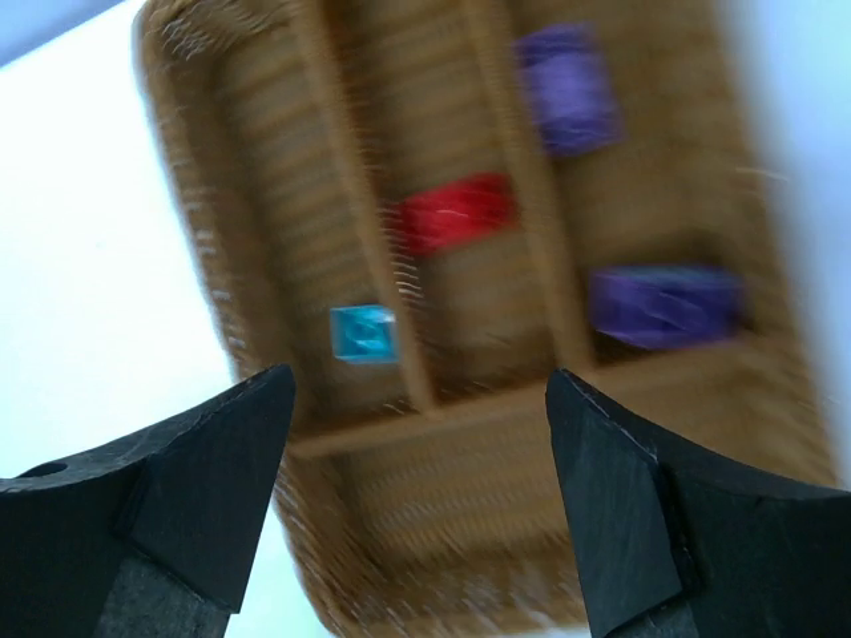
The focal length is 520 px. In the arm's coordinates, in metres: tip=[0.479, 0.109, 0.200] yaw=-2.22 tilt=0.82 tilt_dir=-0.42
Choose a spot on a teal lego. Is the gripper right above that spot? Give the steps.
Teal lego: at (363, 331)
Going straight down, the gripper lands at: (497, 325)
Gap right in the picture ~ -0.078 m
Gap up in the picture ~ -0.004 m
Picture right, in the arm's axes = (cos(yaw), sin(yaw)) = (cos(-2.22), sin(-2.22)) = (-0.605, -0.797)
Picture up, in the arm's axes = (-sin(yaw), cos(yaw)) = (0.797, -0.605)
Move = gap right * picture right + gap up * picture up = -0.078 * (-0.605, -0.797) + (-0.004) * (0.797, -0.605) = (0.044, 0.065) m
Goal = tip + move = (0.479, 0.109) + (0.044, 0.065) = (0.523, 0.174) m
Distance to move = sqrt(0.044**2 + 0.065**2) = 0.078 m
Lined up (within 0.02 m)? 0.078 >= 0.02, so no
